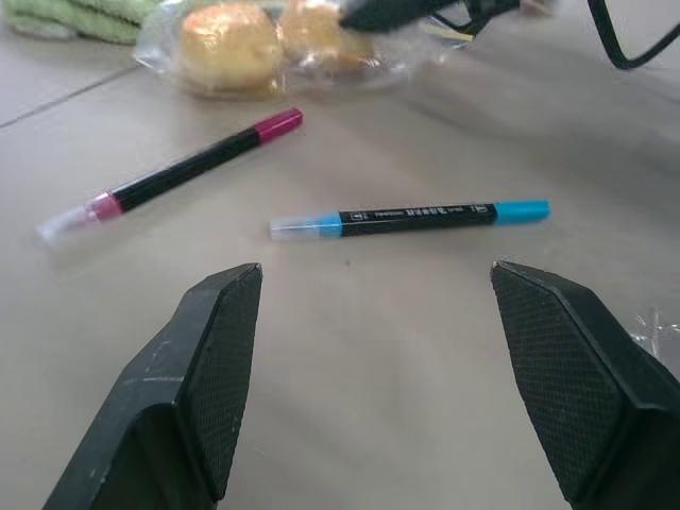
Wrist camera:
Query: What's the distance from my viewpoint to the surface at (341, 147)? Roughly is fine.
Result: roughly 24 centimeters
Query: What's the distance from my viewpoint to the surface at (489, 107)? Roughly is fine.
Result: roughly 28 centimeters
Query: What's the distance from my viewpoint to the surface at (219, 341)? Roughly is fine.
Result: roughly 7 centimeters
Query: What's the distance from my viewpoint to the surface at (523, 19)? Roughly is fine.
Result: roughly 37 centimeters
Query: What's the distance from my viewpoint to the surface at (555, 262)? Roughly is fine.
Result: roughly 20 centimeters
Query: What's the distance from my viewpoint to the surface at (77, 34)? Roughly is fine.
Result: roughly 28 centimeters
